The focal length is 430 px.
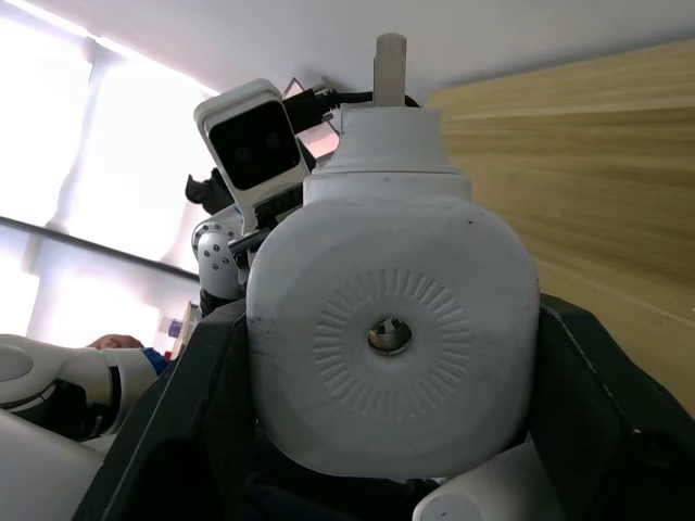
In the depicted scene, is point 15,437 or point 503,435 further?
point 15,437

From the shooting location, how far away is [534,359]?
0.269ft

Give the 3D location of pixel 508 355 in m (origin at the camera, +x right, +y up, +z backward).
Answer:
(0.030, -0.018, -0.078)

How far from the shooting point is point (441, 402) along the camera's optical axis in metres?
0.080

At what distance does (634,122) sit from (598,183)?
0.176 ft

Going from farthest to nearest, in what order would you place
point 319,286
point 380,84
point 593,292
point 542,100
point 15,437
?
1. point 542,100
2. point 593,292
3. point 15,437
4. point 380,84
5. point 319,286

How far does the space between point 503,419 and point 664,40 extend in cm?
40.8

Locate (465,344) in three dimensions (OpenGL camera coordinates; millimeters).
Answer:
(22, -16, -78)

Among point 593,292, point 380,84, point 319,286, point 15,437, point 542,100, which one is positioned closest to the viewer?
point 319,286

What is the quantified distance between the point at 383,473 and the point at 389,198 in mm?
54

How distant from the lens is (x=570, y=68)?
418 millimetres

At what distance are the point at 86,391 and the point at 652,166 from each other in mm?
439

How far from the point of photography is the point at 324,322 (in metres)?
0.079

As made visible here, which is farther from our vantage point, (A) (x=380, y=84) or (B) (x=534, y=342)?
(A) (x=380, y=84)

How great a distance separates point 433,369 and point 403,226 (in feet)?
0.091

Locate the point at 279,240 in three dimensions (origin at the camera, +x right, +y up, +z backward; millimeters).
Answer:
(-13, 4, -80)

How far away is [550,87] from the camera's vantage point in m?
0.438

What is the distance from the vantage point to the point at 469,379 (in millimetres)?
79

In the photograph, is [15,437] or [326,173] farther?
[15,437]

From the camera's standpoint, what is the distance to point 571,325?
0.074 metres

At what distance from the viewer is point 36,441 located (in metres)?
0.249

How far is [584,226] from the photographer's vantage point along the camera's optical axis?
0.347 meters

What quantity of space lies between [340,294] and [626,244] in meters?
0.309
